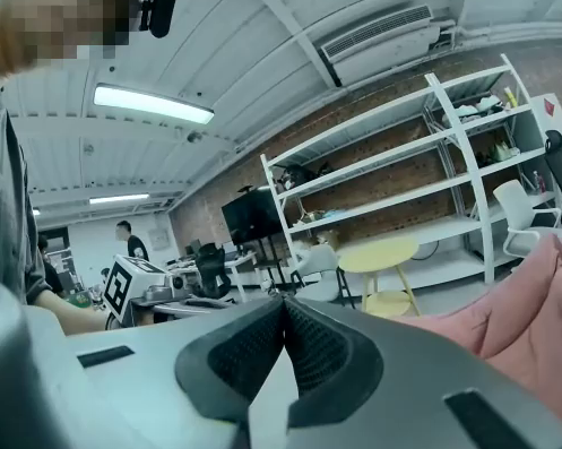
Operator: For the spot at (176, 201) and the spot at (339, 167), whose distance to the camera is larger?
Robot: spot at (176, 201)
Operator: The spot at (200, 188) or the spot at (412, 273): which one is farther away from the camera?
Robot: spot at (200, 188)
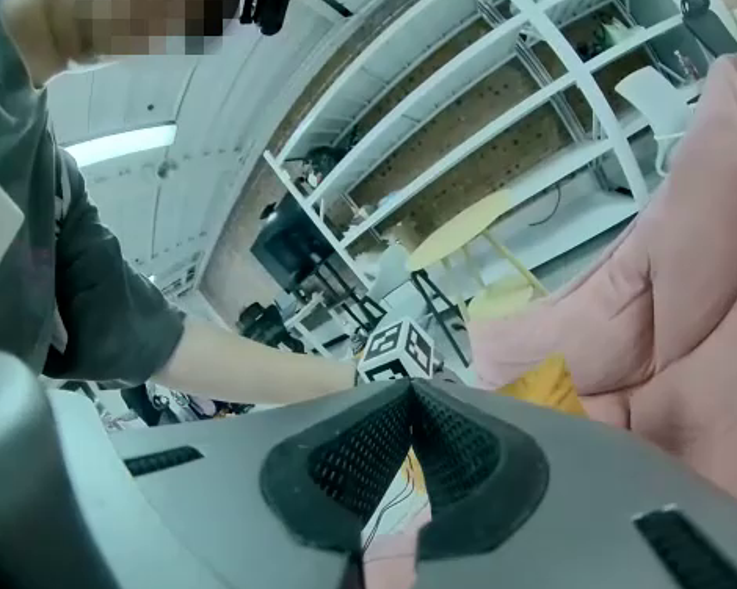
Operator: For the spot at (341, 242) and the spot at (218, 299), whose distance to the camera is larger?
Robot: spot at (218, 299)
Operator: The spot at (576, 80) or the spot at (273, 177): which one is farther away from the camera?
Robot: spot at (273, 177)
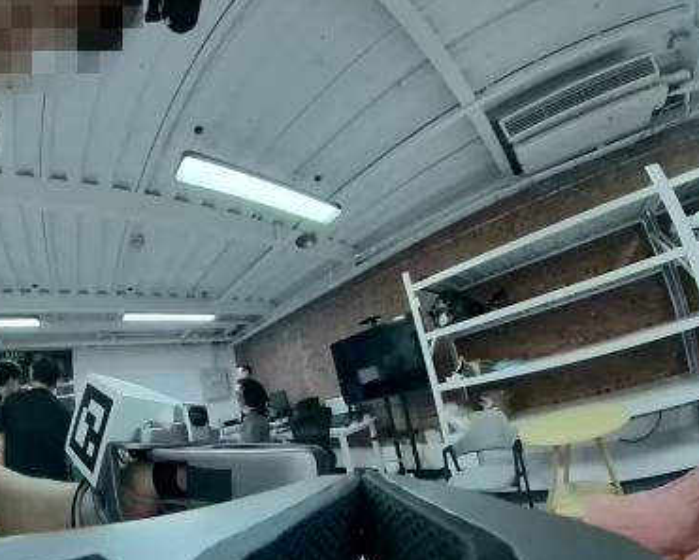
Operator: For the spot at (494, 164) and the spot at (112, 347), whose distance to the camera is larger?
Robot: spot at (112, 347)
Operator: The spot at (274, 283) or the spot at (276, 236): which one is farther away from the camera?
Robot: spot at (274, 283)
